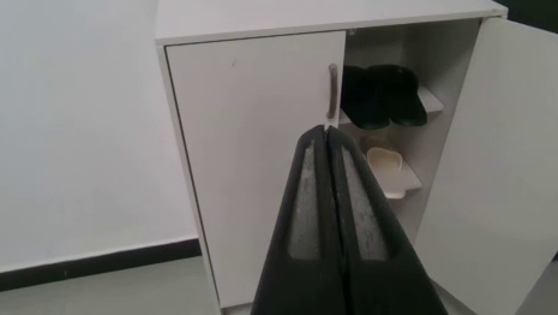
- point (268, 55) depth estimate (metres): 0.510
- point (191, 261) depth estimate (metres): 1.116
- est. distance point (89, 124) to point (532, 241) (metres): 0.864
